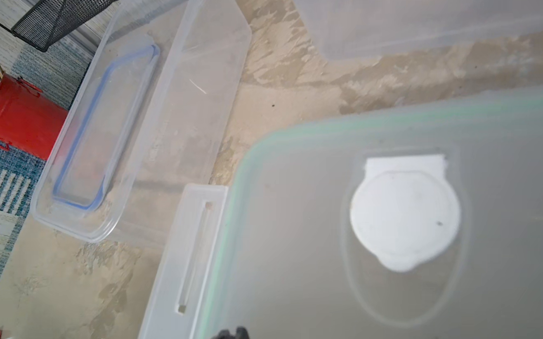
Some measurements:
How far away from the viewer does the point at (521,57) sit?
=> approximately 18.1 cm
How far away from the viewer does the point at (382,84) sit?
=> approximately 21.4 cm
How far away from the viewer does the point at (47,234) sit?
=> approximately 37.3 cm
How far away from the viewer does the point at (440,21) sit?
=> approximately 18.6 cm
